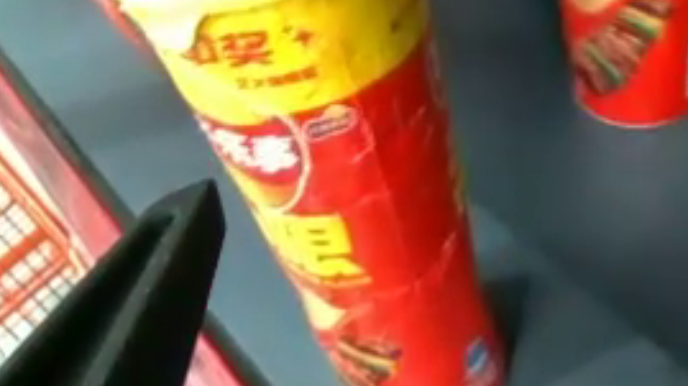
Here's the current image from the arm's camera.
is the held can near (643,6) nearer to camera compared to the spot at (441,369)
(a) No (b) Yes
(a)
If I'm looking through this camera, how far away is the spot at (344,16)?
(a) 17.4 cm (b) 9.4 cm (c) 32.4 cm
(a)
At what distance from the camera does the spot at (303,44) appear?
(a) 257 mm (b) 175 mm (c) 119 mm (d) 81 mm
(b)
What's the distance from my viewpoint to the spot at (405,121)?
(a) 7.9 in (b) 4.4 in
(a)
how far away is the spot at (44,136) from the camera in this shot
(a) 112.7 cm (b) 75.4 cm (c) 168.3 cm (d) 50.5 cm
(d)
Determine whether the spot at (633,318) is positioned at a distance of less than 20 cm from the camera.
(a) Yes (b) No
(b)
